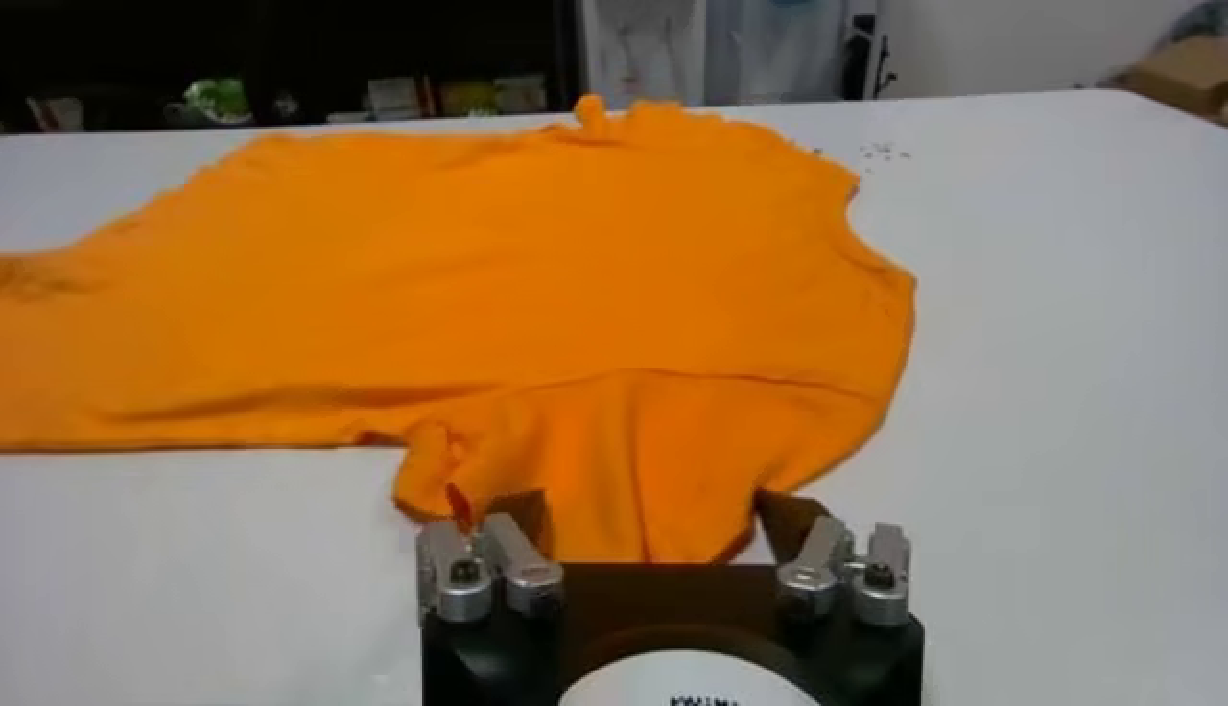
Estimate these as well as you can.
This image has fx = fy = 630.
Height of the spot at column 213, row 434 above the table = 0 mm
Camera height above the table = 182 mm
